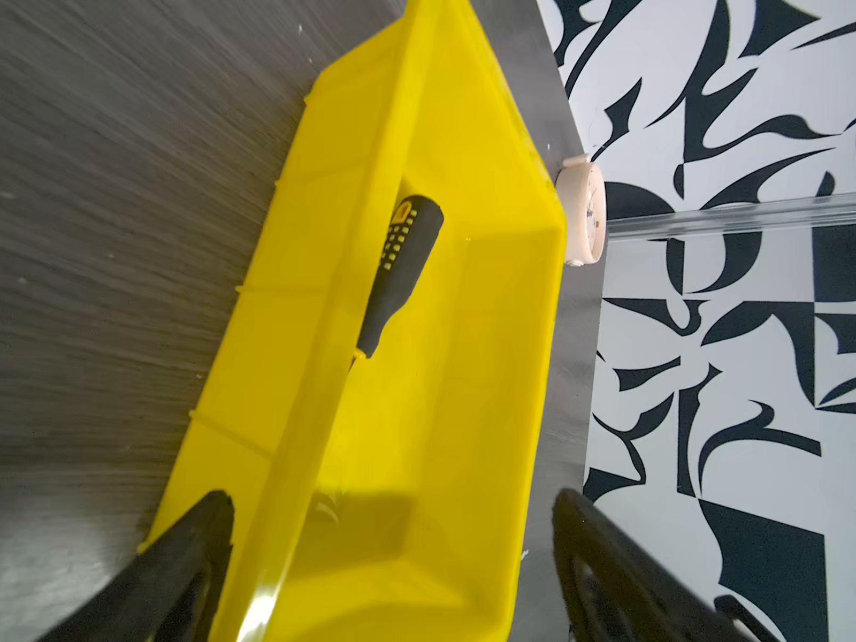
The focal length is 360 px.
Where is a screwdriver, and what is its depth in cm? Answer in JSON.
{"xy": [403, 266], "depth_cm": 18.0}
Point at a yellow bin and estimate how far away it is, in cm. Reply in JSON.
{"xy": [483, 389], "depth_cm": 22.5}
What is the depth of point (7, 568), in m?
0.10
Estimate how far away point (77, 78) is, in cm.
10.8
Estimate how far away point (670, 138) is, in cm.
55.0
